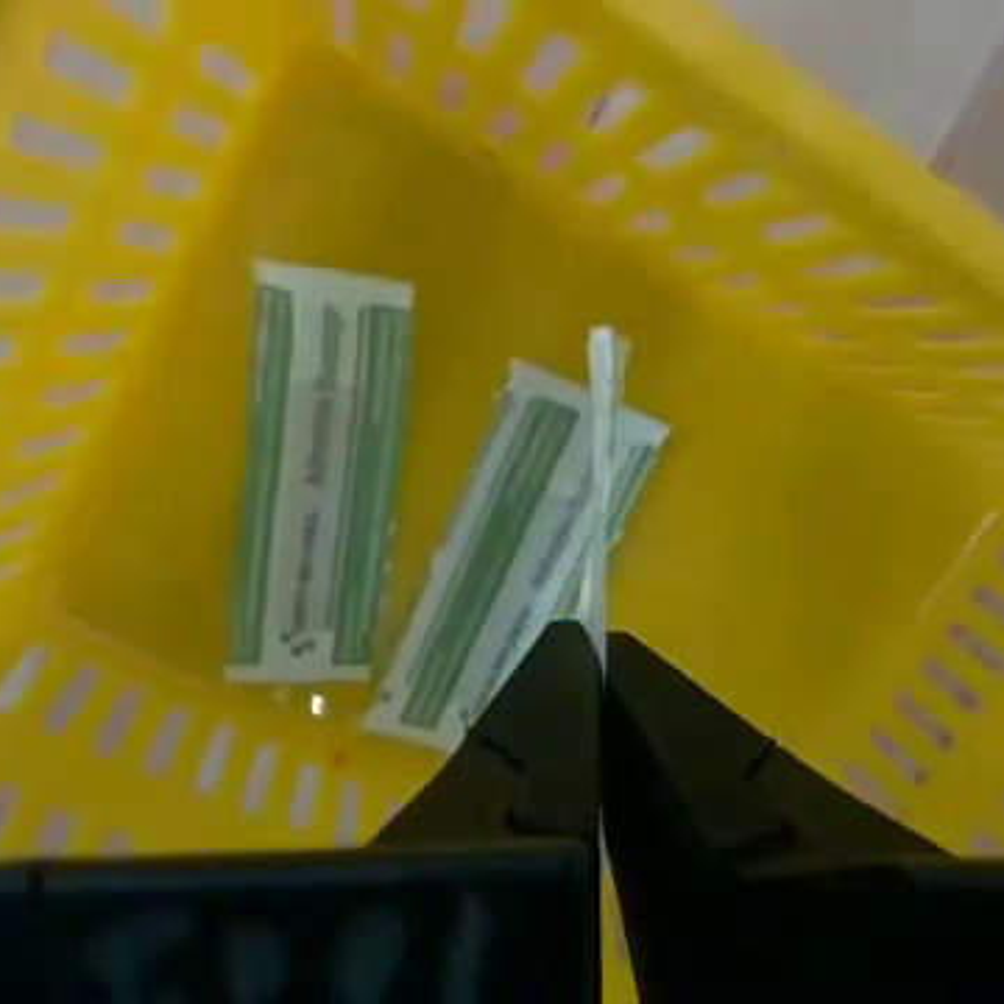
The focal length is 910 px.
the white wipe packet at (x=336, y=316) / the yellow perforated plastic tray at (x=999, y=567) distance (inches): 4.1
